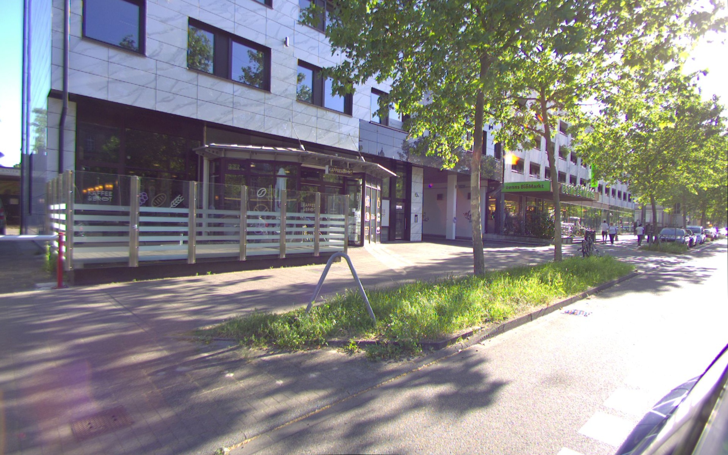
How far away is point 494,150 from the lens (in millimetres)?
25891

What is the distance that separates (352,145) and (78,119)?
983 centimetres

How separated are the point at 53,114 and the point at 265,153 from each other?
19.5 ft

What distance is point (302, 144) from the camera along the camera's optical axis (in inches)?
641

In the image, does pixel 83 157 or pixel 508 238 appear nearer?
pixel 83 157

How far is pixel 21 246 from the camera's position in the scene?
11.5 meters

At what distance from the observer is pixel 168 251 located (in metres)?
8.77

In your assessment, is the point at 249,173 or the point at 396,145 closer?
the point at 249,173

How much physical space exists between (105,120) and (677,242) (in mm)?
30115

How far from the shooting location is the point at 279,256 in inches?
407

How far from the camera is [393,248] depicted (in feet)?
52.9

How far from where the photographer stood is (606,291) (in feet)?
27.5

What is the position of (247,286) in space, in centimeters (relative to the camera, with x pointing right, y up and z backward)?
(-220, -120, -743)

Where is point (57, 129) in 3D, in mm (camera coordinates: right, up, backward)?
(-8278, 2467, -10321)

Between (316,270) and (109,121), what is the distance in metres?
7.99

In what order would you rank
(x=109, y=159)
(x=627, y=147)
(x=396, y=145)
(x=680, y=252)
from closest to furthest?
(x=109, y=159) < (x=396, y=145) < (x=680, y=252) < (x=627, y=147)

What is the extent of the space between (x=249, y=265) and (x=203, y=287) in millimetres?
2548

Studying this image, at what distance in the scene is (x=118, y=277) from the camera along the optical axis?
769 centimetres

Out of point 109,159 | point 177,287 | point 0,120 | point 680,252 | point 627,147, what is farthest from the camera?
point 0,120

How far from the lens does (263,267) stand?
392 inches

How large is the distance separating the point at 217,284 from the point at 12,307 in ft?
9.88

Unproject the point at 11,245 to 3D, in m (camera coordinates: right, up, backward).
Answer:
(-10.74, -0.66, -11.64)

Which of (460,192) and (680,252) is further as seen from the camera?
(460,192)
